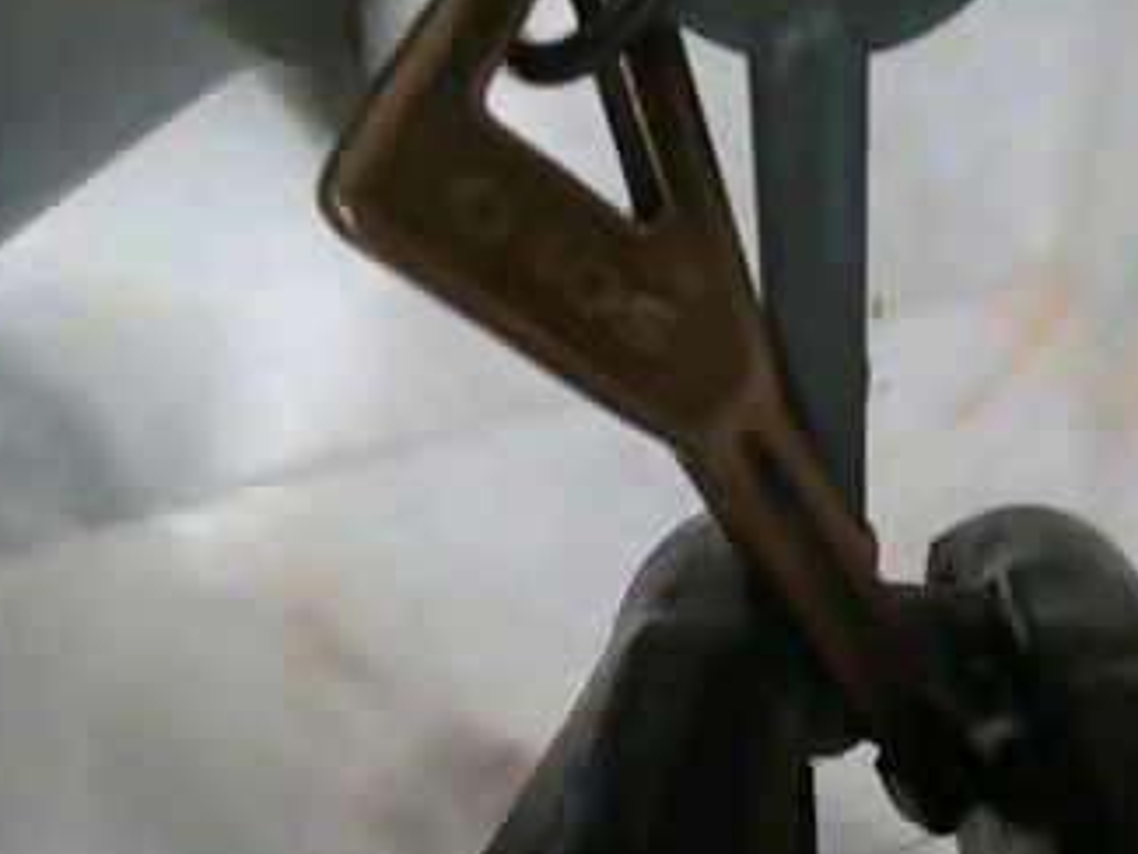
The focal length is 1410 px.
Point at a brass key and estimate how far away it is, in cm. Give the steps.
Location: (642, 309)
Endpoints: (425, 15), (968, 793)
Span in the image = √((968 − 425)² + (793 − 15)²) = 949 px
Real span ≈ 5.1 cm
Depth = focal length × real span / span in the image = 1410 × 5.1 / 949 = 7.6 cm
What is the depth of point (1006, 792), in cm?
7.3
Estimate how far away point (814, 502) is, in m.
0.081
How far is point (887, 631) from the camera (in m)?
0.080
